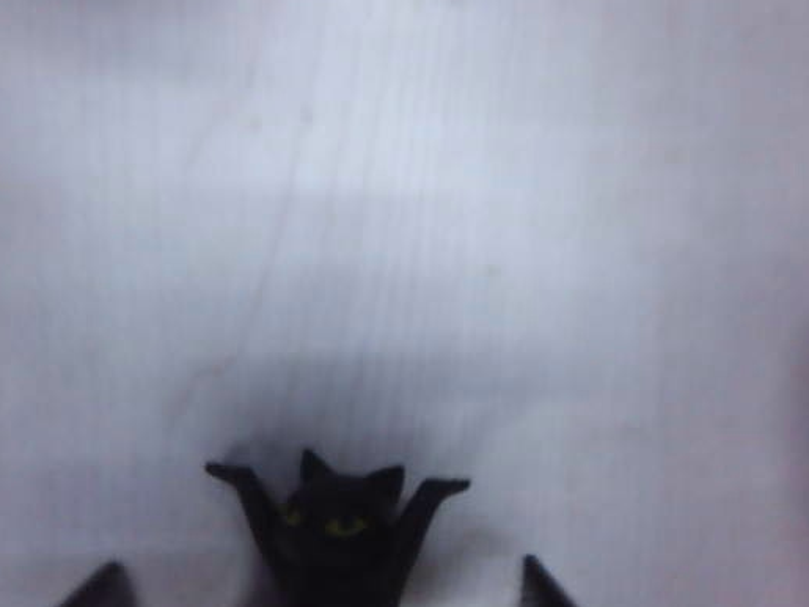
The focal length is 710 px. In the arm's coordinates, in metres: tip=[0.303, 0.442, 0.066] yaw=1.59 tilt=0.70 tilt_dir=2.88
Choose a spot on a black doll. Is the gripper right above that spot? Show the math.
Black doll: at (333, 543)
Going straight down, the gripper lands at: (321, 546)
Gap right in the image ~ 0.002 m
Gap up in the image ~ 0.001 m
Image right, in the arm's axes = (cos(yaw), sin(yaw)) = (cos(1.59), sin(1.59)) = (-0.019, 1.000)
Image up, in the arm's axes = (-sin(yaw), cos(yaw)) = (-1.000, -0.019)
Move = gap right * image right + gap up * image up = 0.002 * (-0.019, 1.000) + 0.001 * (-1.000, -0.019) = (-0.001, 0.002) m
New position = tip + move = (0.303, 0.442) + (-0.001, 0.002) = (0.302, 0.444) m
Length of the move = sqrt((-0.001)**2 + 0.002**2) = 0.002 m
Lined up (within 0.02 m)? 0.002 < 0.02, so yes
